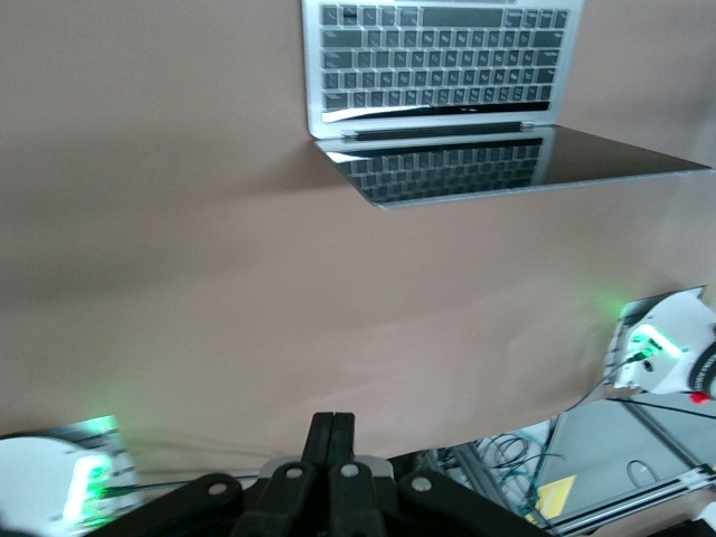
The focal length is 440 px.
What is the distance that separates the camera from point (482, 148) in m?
0.420

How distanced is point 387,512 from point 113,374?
20.21 inches

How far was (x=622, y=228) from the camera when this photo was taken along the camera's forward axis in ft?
2.170

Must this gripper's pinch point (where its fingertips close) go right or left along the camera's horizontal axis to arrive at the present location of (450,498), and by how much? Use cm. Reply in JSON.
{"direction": "right", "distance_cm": 3.1}

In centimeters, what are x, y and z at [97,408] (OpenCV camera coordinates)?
(-32.7, 16.8, 53.3)

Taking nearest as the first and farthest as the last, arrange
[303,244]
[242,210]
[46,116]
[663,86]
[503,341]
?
[46,116] < [242,210] < [303,244] < [663,86] < [503,341]

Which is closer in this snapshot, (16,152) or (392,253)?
(16,152)

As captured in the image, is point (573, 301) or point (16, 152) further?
point (573, 301)

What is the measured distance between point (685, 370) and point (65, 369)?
36.30 inches

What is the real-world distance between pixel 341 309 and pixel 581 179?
1.106ft

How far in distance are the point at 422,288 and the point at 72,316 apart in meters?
0.419

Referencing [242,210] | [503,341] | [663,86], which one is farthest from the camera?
[503,341]

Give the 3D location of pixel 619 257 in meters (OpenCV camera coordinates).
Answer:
(0.415, -0.025, 0.694)

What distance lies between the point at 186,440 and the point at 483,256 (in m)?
0.489

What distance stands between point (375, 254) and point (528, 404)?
1.622 ft

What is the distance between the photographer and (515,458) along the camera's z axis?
101.7 cm

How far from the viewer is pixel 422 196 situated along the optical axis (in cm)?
29.0

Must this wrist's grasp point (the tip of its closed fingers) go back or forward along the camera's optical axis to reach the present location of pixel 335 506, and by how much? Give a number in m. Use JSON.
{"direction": "back", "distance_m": 0.067}

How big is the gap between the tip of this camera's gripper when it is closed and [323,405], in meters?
0.510

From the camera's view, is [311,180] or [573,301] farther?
[573,301]

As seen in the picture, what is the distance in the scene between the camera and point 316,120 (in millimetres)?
437

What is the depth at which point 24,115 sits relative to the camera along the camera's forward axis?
36.5 centimetres

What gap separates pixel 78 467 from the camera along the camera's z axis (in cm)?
53.3

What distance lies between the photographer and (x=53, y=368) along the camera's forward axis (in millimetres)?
488

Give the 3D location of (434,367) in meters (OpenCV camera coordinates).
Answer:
(0.116, 0.149, 0.688)

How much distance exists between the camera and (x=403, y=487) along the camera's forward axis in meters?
0.109

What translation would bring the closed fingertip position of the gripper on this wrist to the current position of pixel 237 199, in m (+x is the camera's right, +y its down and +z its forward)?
(-0.121, -0.140, 0.294)
